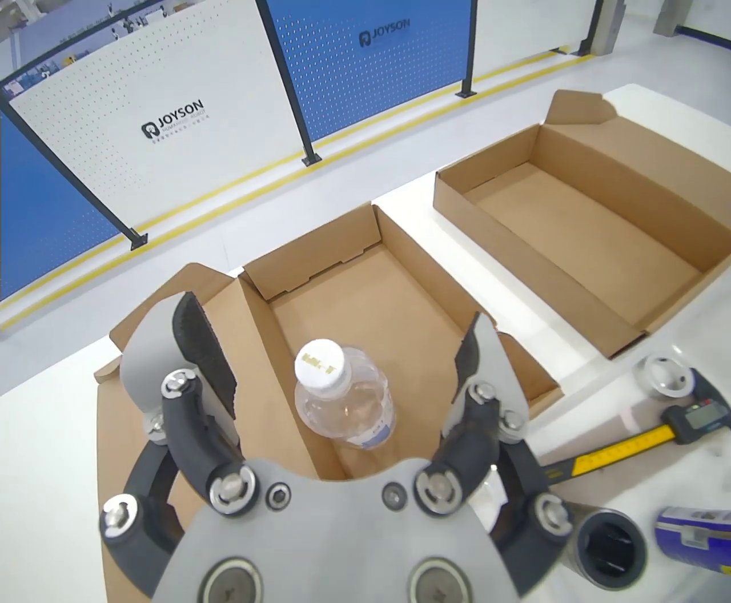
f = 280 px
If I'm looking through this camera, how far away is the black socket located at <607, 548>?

16.1cm

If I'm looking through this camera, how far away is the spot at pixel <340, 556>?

4.9cm

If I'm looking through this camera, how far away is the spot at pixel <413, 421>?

29.5cm

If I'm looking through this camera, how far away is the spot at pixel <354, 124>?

215.5cm

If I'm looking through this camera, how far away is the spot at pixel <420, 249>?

33.4cm

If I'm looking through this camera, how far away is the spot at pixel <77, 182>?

159.7cm

